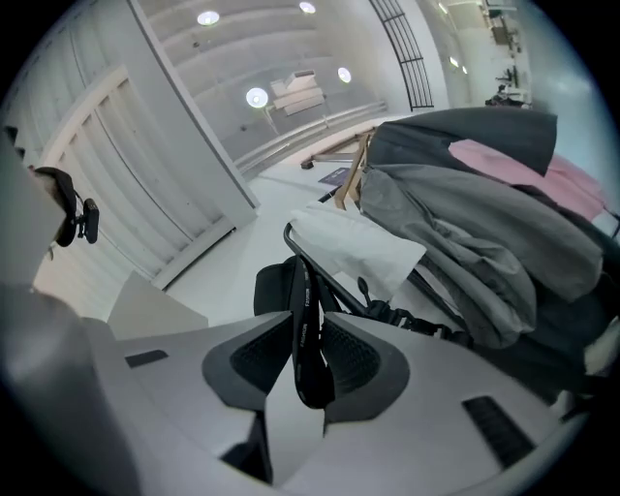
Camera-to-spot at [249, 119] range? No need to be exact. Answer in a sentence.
The spot at [249, 119] sits about 288 centimetres away.

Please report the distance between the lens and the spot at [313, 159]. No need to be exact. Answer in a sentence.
It's about 339 centimetres away.

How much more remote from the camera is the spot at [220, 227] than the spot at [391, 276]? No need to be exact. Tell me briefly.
106 centimetres farther.

